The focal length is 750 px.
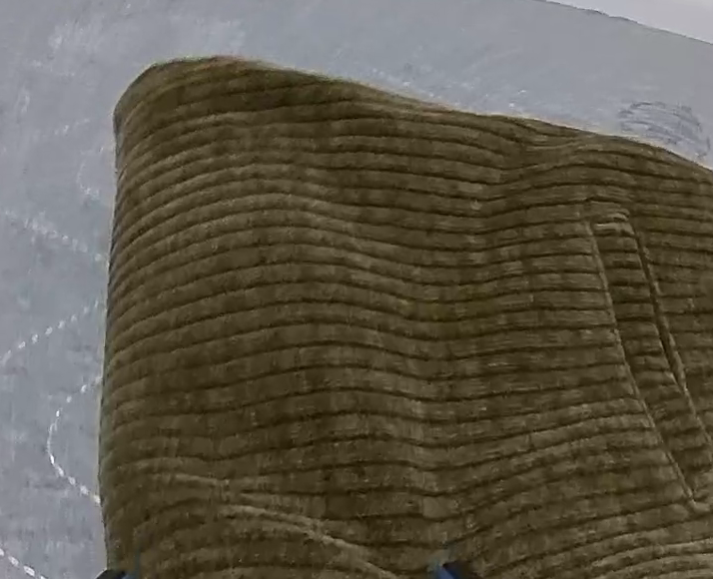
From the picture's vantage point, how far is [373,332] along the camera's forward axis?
0.614 ft

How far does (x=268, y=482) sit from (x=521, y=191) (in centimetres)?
12.0

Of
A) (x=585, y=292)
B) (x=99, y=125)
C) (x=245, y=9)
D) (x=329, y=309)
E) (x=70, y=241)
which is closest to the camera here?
(x=329, y=309)

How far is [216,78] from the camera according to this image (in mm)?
210

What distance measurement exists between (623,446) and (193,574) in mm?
124

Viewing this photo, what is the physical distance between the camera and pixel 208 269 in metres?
0.183

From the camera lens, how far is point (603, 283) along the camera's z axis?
0.720ft

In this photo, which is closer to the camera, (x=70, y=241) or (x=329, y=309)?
(x=329, y=309)

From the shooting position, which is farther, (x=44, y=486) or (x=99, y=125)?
(x=99, y=125)

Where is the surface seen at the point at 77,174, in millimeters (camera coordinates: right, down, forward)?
(-129, -57, 330)

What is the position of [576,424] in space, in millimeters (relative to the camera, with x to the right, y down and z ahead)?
(61, 36, 197)

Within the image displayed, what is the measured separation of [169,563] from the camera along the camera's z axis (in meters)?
0.139

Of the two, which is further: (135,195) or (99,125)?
(99,125)

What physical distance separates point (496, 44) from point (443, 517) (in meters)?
0.469

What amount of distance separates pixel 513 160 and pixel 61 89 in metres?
0.277

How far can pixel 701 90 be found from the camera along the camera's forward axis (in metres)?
0.616

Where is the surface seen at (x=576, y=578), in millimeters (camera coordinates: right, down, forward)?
(56, 70, 169)

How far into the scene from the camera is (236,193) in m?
0.195

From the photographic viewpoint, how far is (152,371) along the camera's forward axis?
0.172 metres

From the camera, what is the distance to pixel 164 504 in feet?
0.488

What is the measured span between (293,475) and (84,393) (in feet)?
0.346

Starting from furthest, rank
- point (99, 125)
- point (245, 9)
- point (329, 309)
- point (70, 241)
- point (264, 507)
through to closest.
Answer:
point (245, 9)
point (99, 125)
point (70, 241)
point (329, 309)
point (264, 507)

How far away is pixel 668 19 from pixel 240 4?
0.503 metres
